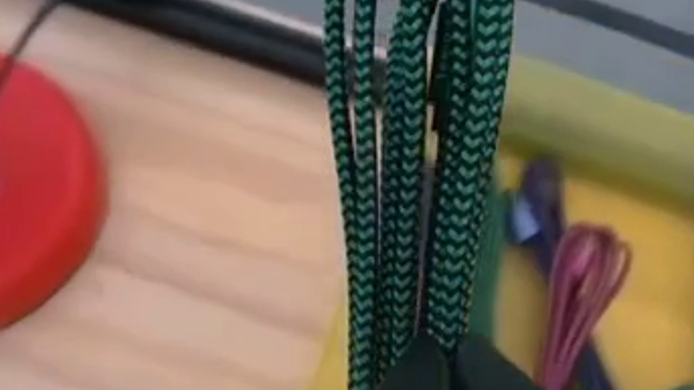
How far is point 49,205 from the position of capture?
0.976 feet

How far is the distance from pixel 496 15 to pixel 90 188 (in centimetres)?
25.0

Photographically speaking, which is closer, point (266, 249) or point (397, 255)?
point (397, 255)

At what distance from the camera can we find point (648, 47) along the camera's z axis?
5.201 ft

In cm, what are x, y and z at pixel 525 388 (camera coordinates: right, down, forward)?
(2.3, 2.5, 8.1)

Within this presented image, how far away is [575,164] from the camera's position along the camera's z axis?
1.124 feet

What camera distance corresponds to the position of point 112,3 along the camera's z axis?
0.370 metres

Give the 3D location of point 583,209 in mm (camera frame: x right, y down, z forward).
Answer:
(125, 8, 341)

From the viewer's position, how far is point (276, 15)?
0.373 metres

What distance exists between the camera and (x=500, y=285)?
317 mm

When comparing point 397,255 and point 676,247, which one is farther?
point 676,247

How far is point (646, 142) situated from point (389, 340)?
0.832 ft

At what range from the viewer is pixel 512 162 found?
1.148 ft

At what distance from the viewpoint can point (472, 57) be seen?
0.347 ft

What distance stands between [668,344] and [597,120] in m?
0.116

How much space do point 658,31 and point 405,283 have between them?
173.5cm

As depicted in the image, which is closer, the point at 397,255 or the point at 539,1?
the point at 397,255
